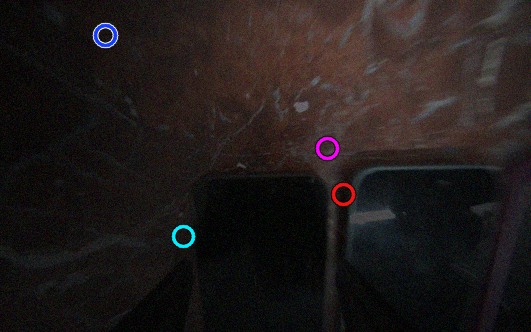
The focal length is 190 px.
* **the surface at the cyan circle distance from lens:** 109 millimetres.
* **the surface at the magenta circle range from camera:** 98 millimetres.
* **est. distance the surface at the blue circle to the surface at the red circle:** 141 millimetres.
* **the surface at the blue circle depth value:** 89 millimetres.
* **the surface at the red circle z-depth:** 103 millimetres.
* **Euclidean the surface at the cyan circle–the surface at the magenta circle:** 94 millimetres.
